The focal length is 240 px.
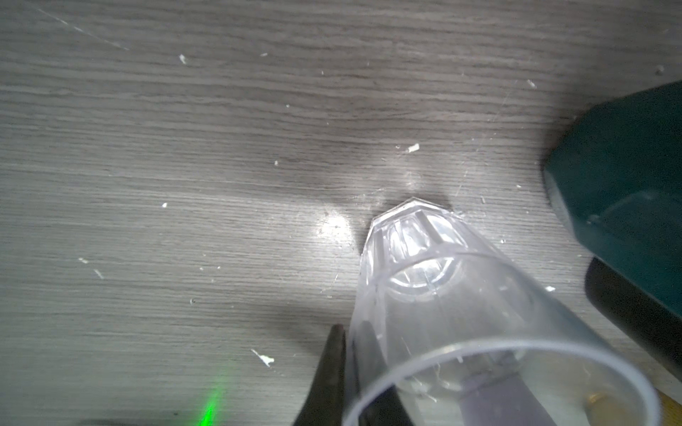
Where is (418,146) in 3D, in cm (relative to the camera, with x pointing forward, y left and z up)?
(11.3, -3.4, 2.6)

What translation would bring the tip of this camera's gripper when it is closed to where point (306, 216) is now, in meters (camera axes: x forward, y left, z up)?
(0.029, 0.022, 0.045)

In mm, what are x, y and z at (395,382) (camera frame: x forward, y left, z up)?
(64, -13, -45)

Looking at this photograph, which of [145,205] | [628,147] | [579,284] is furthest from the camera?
[579,284]

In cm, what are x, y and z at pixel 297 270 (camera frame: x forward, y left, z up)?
(13.8, 2.9, -3.6)

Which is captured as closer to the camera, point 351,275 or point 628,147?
point 628,147

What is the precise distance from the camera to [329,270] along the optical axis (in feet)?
0.456

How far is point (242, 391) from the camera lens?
0.177 meters

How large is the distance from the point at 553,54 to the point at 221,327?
22.1cm

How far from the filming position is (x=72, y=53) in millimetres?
93

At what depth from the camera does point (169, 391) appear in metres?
0.174

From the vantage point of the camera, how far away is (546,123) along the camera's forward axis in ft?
0.369

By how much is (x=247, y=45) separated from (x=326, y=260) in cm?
10.2

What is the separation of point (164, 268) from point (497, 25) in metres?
0.196

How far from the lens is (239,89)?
10.0 cm

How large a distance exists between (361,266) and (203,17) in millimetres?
128

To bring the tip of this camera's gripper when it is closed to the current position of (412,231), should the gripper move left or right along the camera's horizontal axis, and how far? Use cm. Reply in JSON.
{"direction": "right", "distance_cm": 3.5}

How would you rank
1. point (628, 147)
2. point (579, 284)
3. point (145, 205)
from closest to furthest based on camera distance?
1. point (628, 147)
2. point (145, 205)
3. point (579, 284)

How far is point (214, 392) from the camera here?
0.176 meters

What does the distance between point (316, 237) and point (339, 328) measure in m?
0.051

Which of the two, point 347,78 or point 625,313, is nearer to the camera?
point 347,78

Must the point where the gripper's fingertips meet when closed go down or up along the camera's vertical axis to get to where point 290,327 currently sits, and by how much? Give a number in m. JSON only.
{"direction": "down", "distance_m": 0.024}

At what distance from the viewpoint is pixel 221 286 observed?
14.0 centimetres

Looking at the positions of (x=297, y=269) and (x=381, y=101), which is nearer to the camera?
(x=381, y=101)

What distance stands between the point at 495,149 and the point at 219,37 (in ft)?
0.425

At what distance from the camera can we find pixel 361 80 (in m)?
0.101

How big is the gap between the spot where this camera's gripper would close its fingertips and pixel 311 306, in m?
0.059
